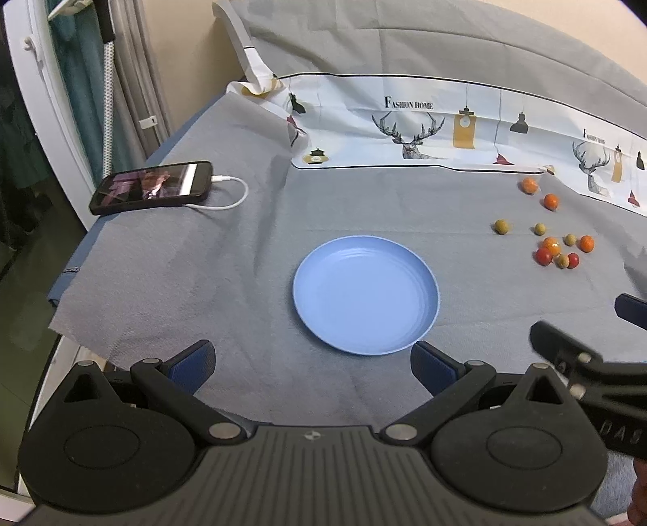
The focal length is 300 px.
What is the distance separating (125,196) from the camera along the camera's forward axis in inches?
11.99

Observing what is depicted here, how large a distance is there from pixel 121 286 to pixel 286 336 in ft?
0.685

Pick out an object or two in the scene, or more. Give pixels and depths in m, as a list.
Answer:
- empty blue plate (366, 295): 0.417 m
- printed white cloth (424, 125): 0.669 m
- phone (151, 188): 0.317 m

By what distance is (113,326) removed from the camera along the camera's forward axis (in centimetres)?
22.0

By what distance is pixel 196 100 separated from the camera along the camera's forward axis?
2.862ft

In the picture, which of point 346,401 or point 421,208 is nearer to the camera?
point 346,401

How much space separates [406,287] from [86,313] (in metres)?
0.398

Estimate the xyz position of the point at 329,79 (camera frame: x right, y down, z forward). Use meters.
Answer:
(0.034, -0.456, 0.613)

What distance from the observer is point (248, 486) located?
1.70 inches

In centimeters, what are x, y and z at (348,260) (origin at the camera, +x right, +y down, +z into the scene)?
(5.0, -1.6, 45.6)

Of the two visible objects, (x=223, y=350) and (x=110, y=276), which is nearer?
(x=110, y=276)

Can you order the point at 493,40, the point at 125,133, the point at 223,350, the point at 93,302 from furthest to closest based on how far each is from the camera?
the point at 125,133 → the point at 493,40 → the point at 223,350 → the point at 93,302

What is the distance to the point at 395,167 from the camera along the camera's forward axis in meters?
0.640

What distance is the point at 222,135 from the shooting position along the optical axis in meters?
0.429

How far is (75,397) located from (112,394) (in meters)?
0.017

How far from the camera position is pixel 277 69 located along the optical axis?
604 millimetres

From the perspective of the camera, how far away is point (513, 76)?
1.720ft

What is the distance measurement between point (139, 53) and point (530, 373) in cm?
111.8
